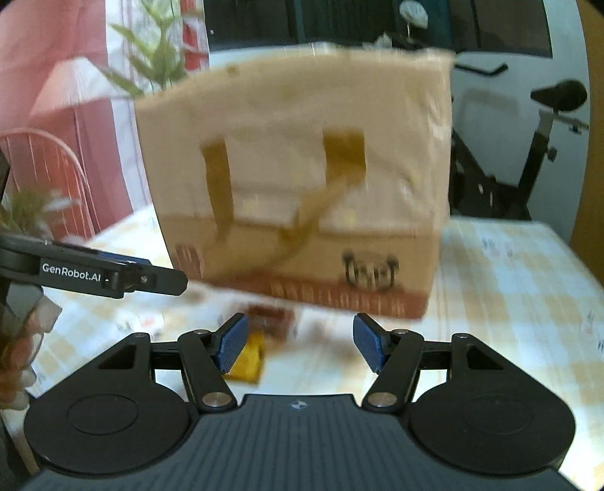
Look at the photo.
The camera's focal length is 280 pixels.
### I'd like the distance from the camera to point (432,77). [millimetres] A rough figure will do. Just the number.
134

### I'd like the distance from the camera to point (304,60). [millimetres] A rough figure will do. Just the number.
155

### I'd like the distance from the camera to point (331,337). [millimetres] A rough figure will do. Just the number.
227

